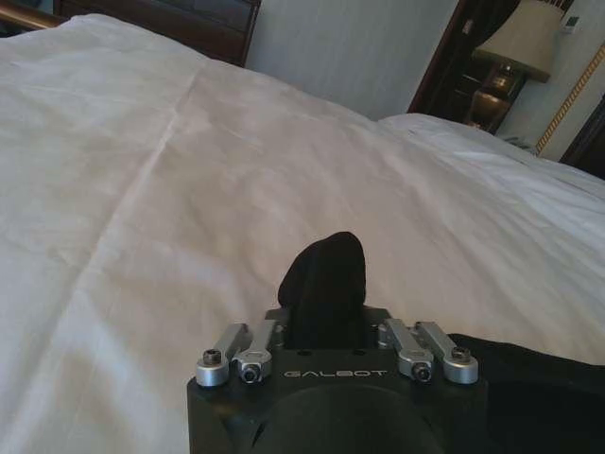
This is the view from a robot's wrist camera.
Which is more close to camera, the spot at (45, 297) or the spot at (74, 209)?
The spot at (45, 297)
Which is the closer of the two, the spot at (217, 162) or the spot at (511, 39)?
The spot at (217, 162)
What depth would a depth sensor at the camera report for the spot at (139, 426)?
14.5 cm
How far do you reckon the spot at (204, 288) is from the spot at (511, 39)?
232.5 cm
